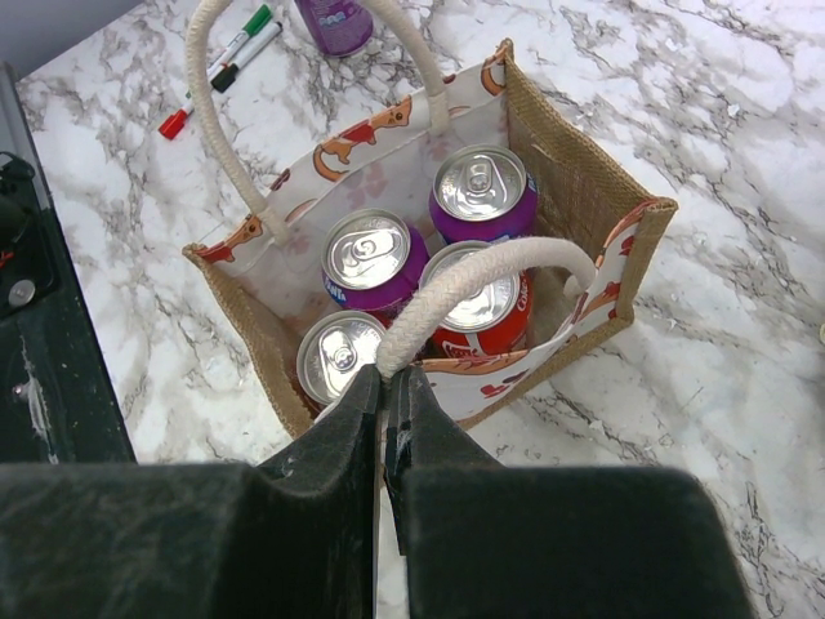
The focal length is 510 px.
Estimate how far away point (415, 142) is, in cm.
30.2
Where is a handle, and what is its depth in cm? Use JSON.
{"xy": [494, 263], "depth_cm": 14.2}
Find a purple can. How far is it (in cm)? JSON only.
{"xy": [377, 257], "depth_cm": 29.1}
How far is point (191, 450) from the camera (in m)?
0.40
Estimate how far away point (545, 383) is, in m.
0.36
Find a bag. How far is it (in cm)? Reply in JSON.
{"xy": [262, 271], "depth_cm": 30.5}
